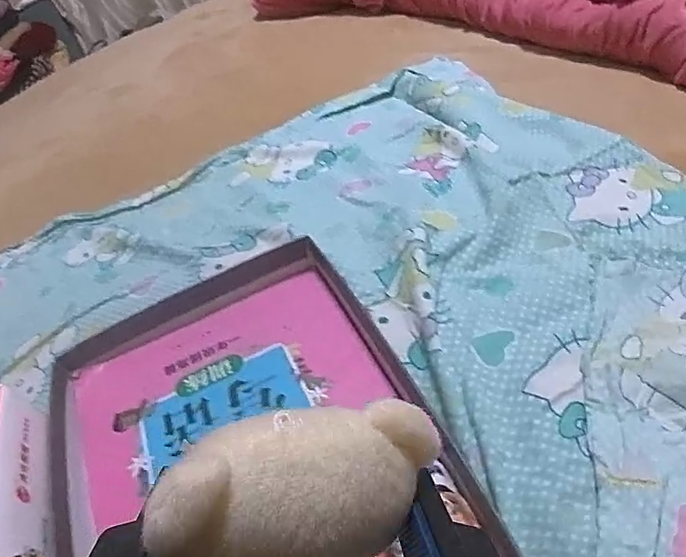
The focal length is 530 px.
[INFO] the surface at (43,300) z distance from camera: 51.3 cm
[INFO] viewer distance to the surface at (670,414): 25.1 cm
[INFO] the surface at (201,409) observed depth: 34.0 cm
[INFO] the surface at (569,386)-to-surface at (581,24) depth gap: 28.7 cm
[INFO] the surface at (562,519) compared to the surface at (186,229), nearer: The surface at (562,519)
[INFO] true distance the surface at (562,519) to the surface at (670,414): 8.9 cm
